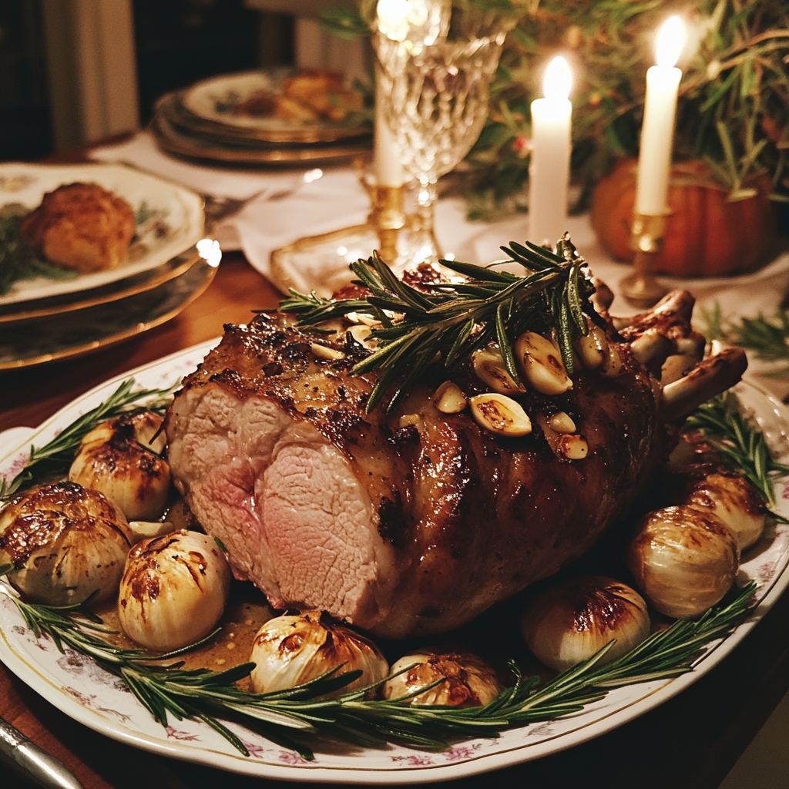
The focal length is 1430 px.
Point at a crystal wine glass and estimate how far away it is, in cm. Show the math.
Position in the image: (434, 113)
Opposite edges: (416, 263), (444, 42)
Apparent span = sqrt((444 - 416)^2 + (263 - 42)^2) = 223 px
Physical span ≈ 17.4 cm
Depth = focal length * physical span / apparent span = 1430 * 17.4 / 223 = 111.6 cm
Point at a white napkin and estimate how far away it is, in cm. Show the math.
Position in the image: (266, 209)
Opposite edges: (91, 156), (363, 219)
Apparent span = sqrt((363 - 91)^2 + (219 - 156)^2) = 279 px
Physical span ≈ 25.3 cm
Depth = focal length * physical span / apparent span = 1430 * 25.3 / 279 = 129.7 cm
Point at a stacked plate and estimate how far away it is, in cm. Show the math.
Position in the image: (252, 126)
Opposite edges: (156, 113), (371, 139)
Apparent span = sqrt((371 - 156)^2 + (139 - 113)^2) = 217 px
Physical span ≈ 21.0 cm
Depth = focal length * physical span / apparent span = 1430 * 21.0 / 217 = 138.4 cm
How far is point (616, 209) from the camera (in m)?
1.18
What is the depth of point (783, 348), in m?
1.02
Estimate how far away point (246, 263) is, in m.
1.17
